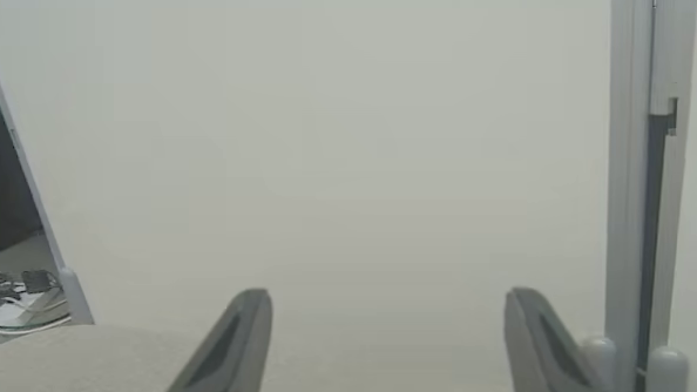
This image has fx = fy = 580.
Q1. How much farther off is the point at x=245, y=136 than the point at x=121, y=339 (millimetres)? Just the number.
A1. 237

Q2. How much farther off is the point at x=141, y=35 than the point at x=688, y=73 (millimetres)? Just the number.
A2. 308

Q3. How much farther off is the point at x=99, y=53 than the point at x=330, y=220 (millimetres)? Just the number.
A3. 116

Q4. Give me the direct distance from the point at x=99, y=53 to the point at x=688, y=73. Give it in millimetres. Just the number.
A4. 739

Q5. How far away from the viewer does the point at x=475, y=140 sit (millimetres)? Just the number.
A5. 606

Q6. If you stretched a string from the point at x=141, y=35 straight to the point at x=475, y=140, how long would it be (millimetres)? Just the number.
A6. 474

